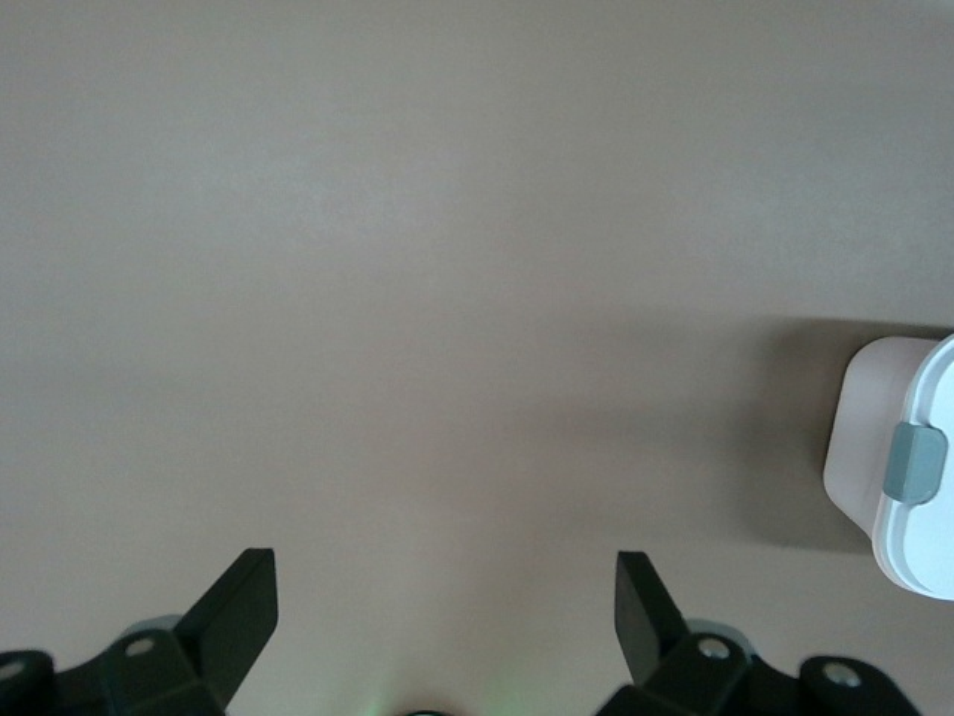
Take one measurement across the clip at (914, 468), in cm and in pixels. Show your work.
Physical size ~ 6.9 cm
Opposite edges: (906, 505), (924, 424)
Apparent size = sqrt((924 - 906)**2 + (505 - 424)**2) = 83 px
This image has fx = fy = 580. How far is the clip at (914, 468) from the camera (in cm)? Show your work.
Depth = focal length * physical size / apparent size = 580 * 6.9 / 83 = 48.2 cm
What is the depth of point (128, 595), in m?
0.688
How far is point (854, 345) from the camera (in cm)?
60.9
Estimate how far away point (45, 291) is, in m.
0.618
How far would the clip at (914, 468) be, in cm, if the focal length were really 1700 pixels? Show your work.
Depth = focal length * physical size / apparent size = 1700 * 6.9 / 83 = 141.3 cm
